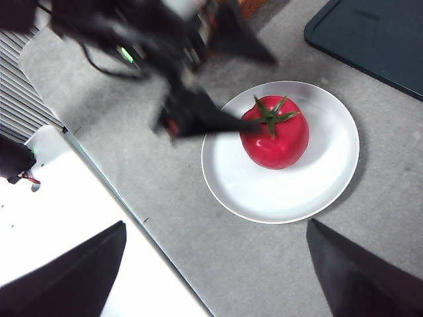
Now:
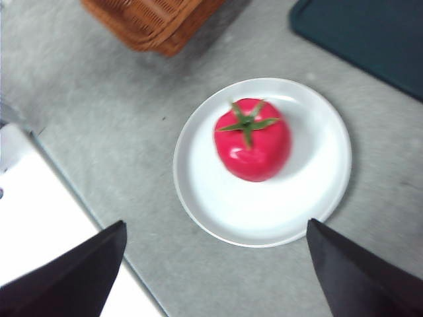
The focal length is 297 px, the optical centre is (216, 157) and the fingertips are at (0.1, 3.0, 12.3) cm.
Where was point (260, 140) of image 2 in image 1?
[282, 131]
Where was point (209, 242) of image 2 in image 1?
[232, 223]
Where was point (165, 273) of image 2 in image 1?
[191, 252]
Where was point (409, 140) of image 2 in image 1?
[412, 133]
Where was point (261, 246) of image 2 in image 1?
[280, 222]
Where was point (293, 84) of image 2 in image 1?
[309, 86]
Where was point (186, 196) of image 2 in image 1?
[212, 183]
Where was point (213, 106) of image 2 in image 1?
[236, 106]
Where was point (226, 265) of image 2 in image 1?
[247, 243]
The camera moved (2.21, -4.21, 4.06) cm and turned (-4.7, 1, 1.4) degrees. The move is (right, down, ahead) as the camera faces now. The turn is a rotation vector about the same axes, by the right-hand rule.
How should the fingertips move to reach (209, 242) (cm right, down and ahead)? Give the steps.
Match in image 1: (232, 223)
Lens distortion: small
Corrected for the turn = (232, 223) rotated by (4.7, -1, -1.4) degrees = (228, 197)
Disparity in y = 197 - 242 = -45 px
Pixels from centre = 197 - 157 = 40 px
Depth = (focal length * move down - pixels from centre * move ahead) / disparity = (297 * (-4.21) - 40 * 4.06) / (-45) = (-1250.37 - 162.4) / (-45) = -1412.77 / (-45) = 31.4 cm
Right of the camera = (x - centre x) * depth / focal length = (209 - 216) * 31.4 / 297 = -0.7 cm
Down from the camera = (y - centre y) * depth / focal length = (242 - 157) * 31.4 / 297 = 9.0 cm
Offset = (right, down, depth) - fingertips = (-0.7, 9.0, 31.4) - (0.1, 3.0, 12.3) = (-0.8, 6.0, 19.1) cm
Between the fingers? no
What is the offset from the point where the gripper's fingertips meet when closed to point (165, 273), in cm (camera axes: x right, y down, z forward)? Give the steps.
Match in image 1: (191, 252)
Lens distortion: small
Corrected for the turn = (191, 252) rotated by (4.7, -1, -1.4) degrees = (188, 227)
Disparity in y = 227 - 273 = -46 px
Pixels from centre = 227 - 157 = 70 px
Depth = (focal length * move down - pixels from centre * move ahead) / disparity = (297 * (-4.21) - 70 * 4.06) / (-46) = (-1250.37 - 284.2) / (-46) = -1534.57 / (-46) = 33.4 cm
Right of the camera = (x - centre x) * depth / focal length = (165 - 216) * 33.4 / 297 = -5.7 cm
Down from the camera = (y - centre y) * depth / focal length = (273 - 157) * 33.4 / 297 = 13.0 cm
Offset = (right, down, depth) - fingertips = (-5.7, 13.0, 33.4) - (0.1, 3.0, 12.3) = (-5.8, 10.0, 21.1) cm
Between the fingers? no
